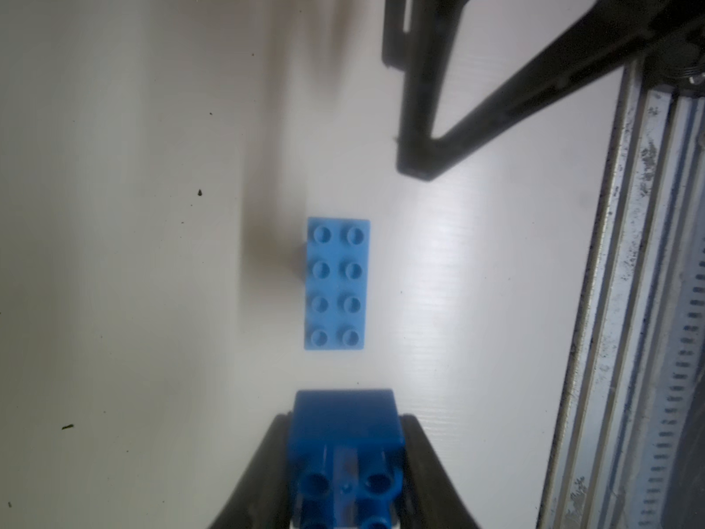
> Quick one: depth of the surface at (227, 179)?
roughly 20.0 centimetres
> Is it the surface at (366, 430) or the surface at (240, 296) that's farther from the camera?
the surface at (240, 296)
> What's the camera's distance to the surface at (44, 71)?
roughly 17.4 centimetres
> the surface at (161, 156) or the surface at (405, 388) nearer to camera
the surface at (161, 156)
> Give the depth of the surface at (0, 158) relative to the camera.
roughly 17.7 centimetres
